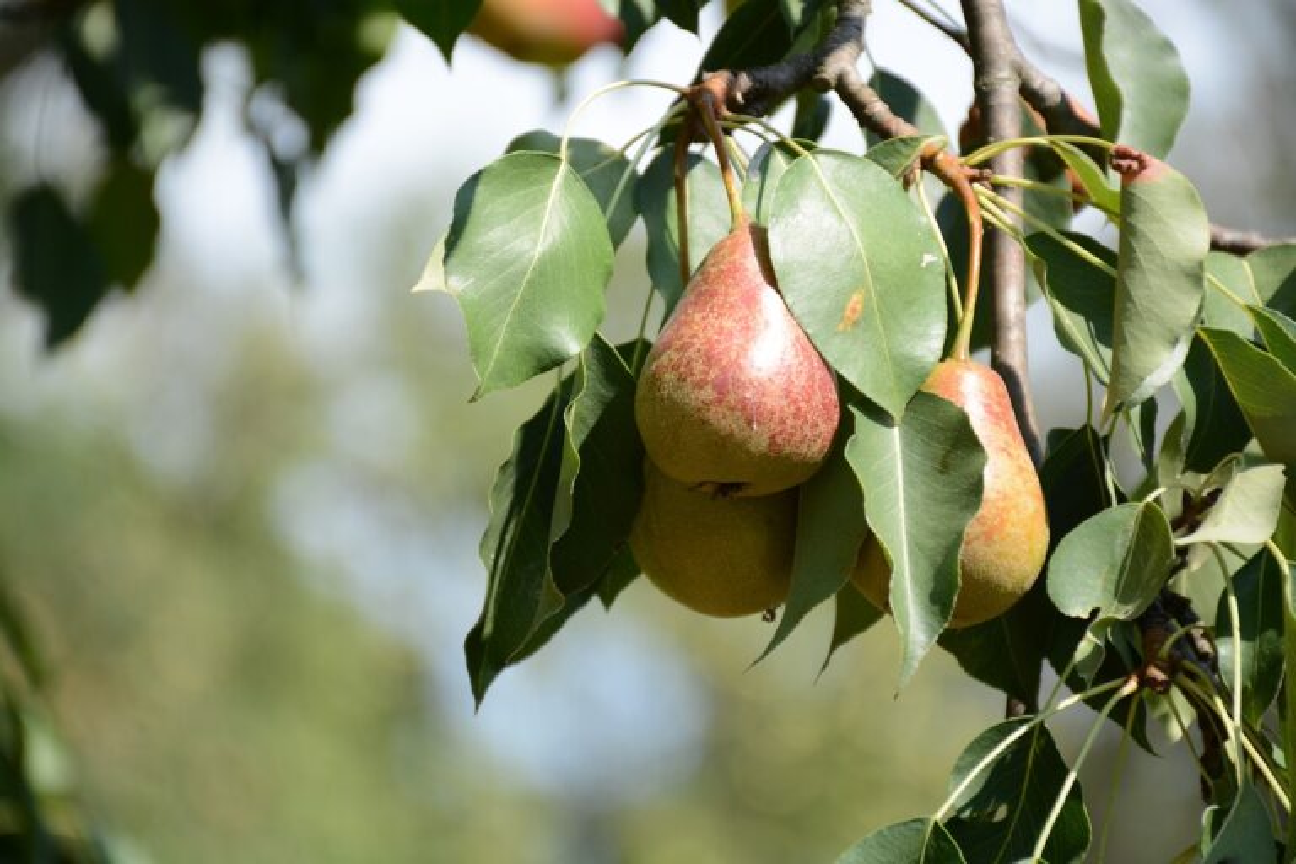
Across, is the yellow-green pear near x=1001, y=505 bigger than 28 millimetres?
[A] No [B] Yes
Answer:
B
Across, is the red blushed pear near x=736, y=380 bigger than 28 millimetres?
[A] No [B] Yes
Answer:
B
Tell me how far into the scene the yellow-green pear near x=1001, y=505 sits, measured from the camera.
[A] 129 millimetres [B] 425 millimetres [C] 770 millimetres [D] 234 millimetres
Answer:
C
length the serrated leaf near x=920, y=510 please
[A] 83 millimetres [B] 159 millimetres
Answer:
A
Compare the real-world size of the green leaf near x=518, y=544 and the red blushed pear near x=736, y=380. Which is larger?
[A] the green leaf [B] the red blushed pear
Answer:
A
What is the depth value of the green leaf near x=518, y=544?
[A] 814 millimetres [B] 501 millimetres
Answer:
A
